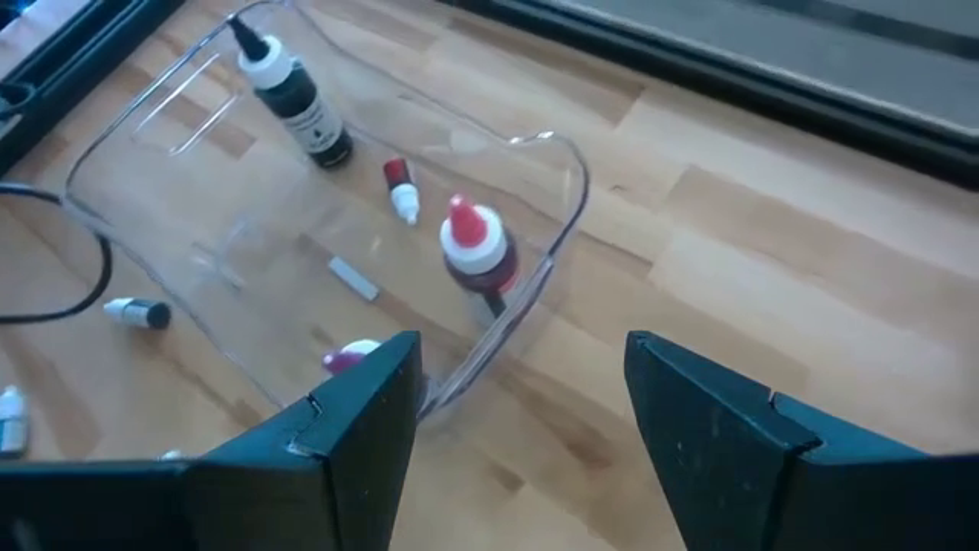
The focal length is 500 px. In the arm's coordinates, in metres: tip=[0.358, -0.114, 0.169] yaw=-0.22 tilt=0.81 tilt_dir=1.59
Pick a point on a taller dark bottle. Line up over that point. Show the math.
Taller dark bottle: pixel (286, 92)
Going straight down, the gripper lands at: (589, 443)
Gap right in the picture ≈ -0.160 m
Gap up in the picture ≈ 0.199 m
Picture right, in the arm's axes = (cos(yaw), sin(yaw)) = (cos(-0.22), sin(-0.22)) = (0.976, -0.218)
Picture up, in the arm's axes = (-sin(yaw), cos(yaw)) = (0.218, 0.976)
Move = gap right × picture right + gap up × picture up = -0.160 × (0.976, -0.218) + 0.199 × (0.218, 0.976) = (-0.113, 0.229) m
Target = tip + move = (0.358, -0.114) + (-0.113, 0.229) = (0.245, 0.115) m
Length of the move = √((-0.113)² + 0.229²) = 0.255 m
Lined up to begin with (within 0.02 m)? 0.255 ≥ 0.02, so no
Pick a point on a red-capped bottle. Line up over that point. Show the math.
Red-capped bottle: pixel (474, 236)
Going straight down, the gripper lands at: (589, 443)
Gap right in the picture ≈ -0.032 m
Gap up in the picture ≈ 0.069 m
Picture right, in the arm's axes = (cos(yaw), sin(yaw)) = (cos(-0.22), sin(-0.22)) = (0.976, -0.218)
Picture up, in the arm's axes = (-sin(yaw), cos(yaw)) = (0.218, 0.976)
Move = gap right × picture right + gap up × picture up = -0.032 × (0.976, -0.218) + 0.069 × (0.218, 0.976) = (-0.016, 0.074) m
Target = tip + move = (0.358, -0.114) + (-0.016, 0.074) = (0.342, -0.040) m
Length of the move = √((-0.016)² + 0.074²) = 0.076 m
Lined up to begin with (within 0.02 m)? 0.076 ≥ 0.02, so no
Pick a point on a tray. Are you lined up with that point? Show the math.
Tray: pixel (199, 185)
Going straight down, the gripper lands at: (589, 443)
Gap right in the picture ≈ -0.285 m
Gap up in the picture ≈ 0.197 m
Picture right, in the arm's axes = (cos(yaw), sin(yaw)) = (cos(-0.22), sin(-0.22)) = (0.976, -0.218)
Picture up, in the arm's axes = (-sin(yaw), cos(yaw)) = (0.218, 0.976)
Move = gap right × picture right + gap up × picture up = -0.285 × (0.976, -0.218) + 0.197 × (0.218, 0.976) = (-0.235, 0.254) m
Target = tip + move = (0.358, -0.114) + (-0.235, 0.254) = (0.123, 0.140) m
Length of the move = √((-0.235)² + 0.254²) = 0.346 m
Lined up (within 0.02 m)? 0.346 ≥ 0.02, so no
